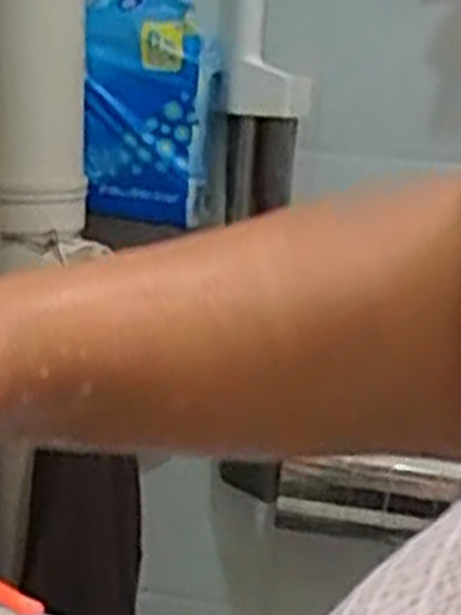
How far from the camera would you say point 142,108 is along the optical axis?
1.190 meters

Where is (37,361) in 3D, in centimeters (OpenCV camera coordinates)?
(-5.6, 1.5, 31.1)

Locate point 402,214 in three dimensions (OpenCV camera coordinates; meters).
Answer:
(0.058, -0.031, 0.380)

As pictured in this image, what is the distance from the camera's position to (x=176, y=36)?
1196mm

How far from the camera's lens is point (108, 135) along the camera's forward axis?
119.8 centimetres

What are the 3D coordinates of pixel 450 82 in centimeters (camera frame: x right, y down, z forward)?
(24.0, -24.5, 124.6)

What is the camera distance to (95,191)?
1.220m

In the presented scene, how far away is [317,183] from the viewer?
126.7 cm

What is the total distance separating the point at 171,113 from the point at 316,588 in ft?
2.219

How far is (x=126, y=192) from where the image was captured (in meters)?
1.230

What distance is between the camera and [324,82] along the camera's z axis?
4.035 feet

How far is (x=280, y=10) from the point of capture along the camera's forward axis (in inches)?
46.11

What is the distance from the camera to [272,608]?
1449 mm
